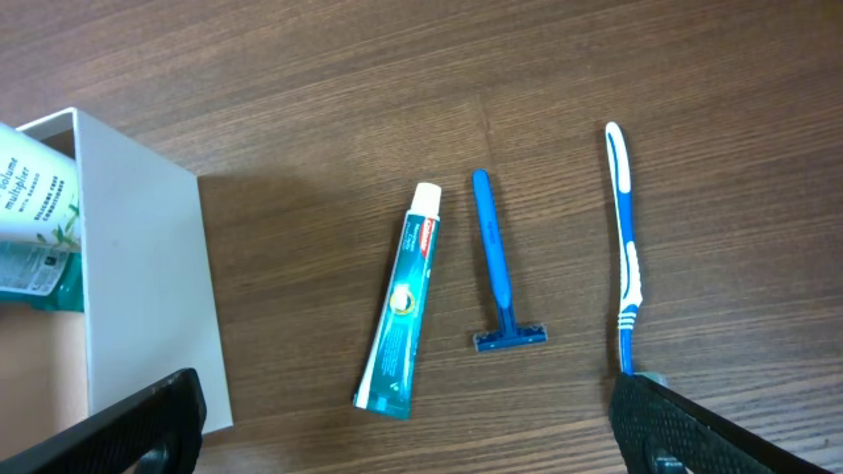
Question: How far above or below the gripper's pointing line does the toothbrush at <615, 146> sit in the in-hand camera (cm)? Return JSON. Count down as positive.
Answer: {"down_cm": -1.1}

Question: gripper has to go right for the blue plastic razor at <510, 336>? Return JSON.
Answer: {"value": true}

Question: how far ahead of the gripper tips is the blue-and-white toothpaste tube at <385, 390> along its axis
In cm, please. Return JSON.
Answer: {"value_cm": 12.2}

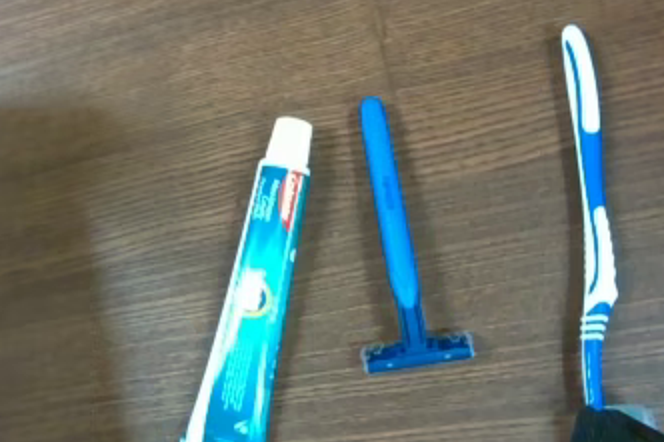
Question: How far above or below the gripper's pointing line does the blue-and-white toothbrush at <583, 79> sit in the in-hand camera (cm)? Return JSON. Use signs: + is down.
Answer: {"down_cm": -0.6}

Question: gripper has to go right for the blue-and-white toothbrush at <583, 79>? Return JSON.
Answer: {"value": true}

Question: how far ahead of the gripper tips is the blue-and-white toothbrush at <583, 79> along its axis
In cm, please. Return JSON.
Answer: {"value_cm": 18.9}

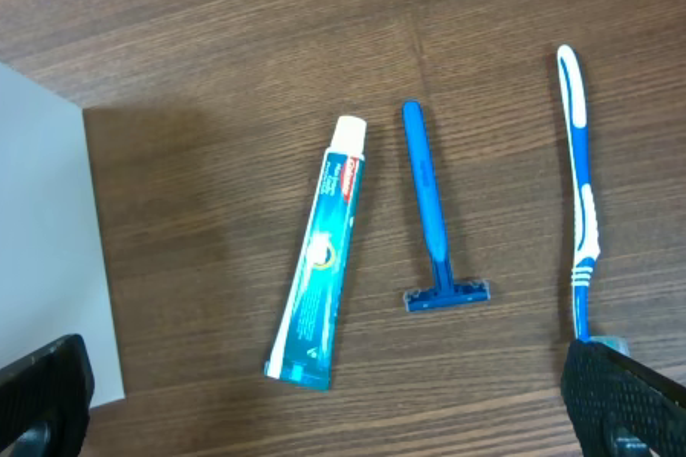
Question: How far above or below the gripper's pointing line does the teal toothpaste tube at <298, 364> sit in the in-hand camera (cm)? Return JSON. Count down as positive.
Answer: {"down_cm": 12.2}

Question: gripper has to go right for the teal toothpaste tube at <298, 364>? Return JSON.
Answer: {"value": false}

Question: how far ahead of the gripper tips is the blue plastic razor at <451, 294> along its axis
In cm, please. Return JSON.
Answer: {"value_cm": 13.0}

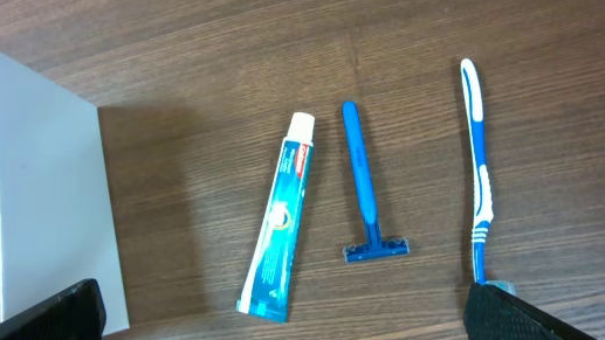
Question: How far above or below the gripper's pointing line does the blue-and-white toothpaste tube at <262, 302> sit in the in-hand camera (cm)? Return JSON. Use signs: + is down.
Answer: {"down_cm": 12.2}

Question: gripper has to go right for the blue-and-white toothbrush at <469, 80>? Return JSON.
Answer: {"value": true}

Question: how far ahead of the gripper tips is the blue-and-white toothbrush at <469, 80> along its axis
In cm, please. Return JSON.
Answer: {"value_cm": 19.5}

